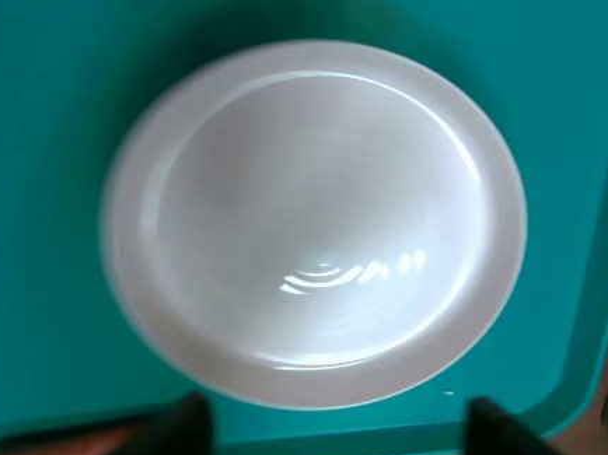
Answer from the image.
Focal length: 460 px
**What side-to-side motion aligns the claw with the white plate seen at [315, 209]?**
left: 1.1 centimeters

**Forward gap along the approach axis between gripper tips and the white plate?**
approximately 12.8 centimeters

